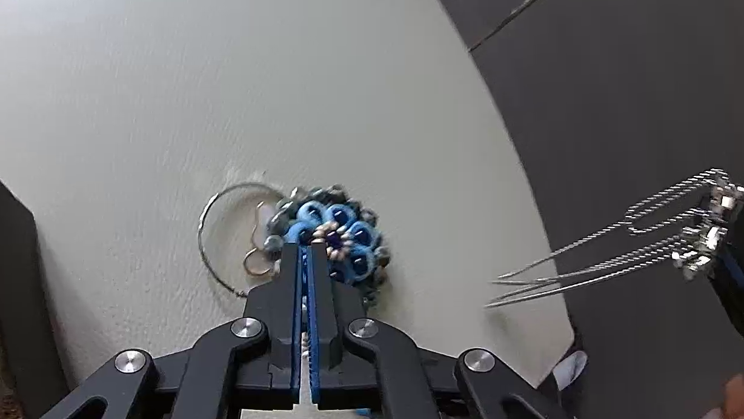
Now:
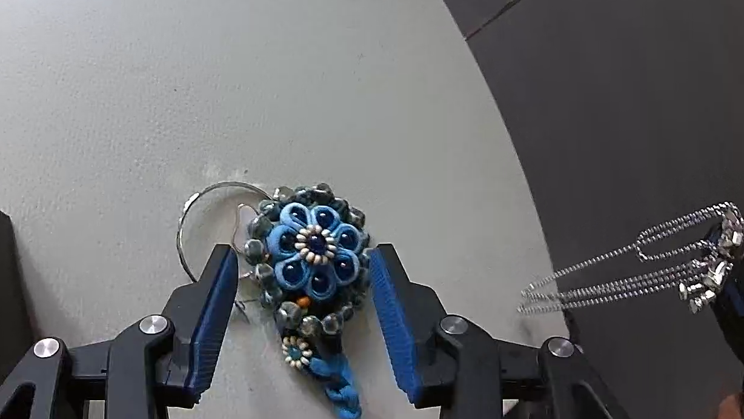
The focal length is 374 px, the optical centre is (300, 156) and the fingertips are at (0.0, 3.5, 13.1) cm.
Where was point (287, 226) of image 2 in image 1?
[305, 223]
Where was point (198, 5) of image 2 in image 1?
[210, 18]
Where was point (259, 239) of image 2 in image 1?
[278, 236]
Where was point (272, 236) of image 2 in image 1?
[291, 233]
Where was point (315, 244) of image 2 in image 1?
[332, 240]
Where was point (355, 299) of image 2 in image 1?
[370, 294]
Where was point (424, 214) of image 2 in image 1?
[433, 215]
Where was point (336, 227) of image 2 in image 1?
[351, 225]
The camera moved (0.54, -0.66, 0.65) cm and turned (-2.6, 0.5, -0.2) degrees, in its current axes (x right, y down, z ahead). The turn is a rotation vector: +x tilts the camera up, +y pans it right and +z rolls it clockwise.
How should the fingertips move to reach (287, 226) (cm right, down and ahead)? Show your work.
Match in image 1: (305, 223)
Lens distortion: small
Without the rotation = (305, 223) rotated by (2.6, -0.5, 0.2) degrees = (302, 206)
Parallax in y = 206 - 226 = -20 px
Pixels from centre = 206 - 156 = 50 px
Depth = (focal length * move down - pixels from centre * move ahead) / parallax = (374 * (-0.66) - 50 * 0.65) / (-20) = (-246.84 - 32.5) / (-20) = -279.34 / (-20) = 14.0 cm
Right of the camera = (x - centre x) * depth / focal length = (287 - 300) * 14.0 / 374 = -0.5 cm
Down from the camera = (y - centre y) * depth / focal length = (226 - 156) * 14.0 / 374 = 2.6 cm
From the fingertips = (right, down, depth) - fingertips = (-0.5, 2.6, 14.0) - (0.0, 3.5, 13.1) = (-0.5, -0.9, 0.9) cm
Between the fingers? maybe
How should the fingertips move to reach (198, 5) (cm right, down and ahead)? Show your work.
Match in image 1: (210, 18)
Lens distortion: too large to triangulate
Depth by eye ≈ 17.7 cm
Right of the camera ≈ -5.3 cm
Down from the camera ≈ -7.8 cm
From the fingertips = (right, down, depth) - fingertips = (-5.3, -7.8, 17.7) - (0.0, 3.5, 13.1) = (-5.3, -11.3, 4.6) cm
Between the fingers? no
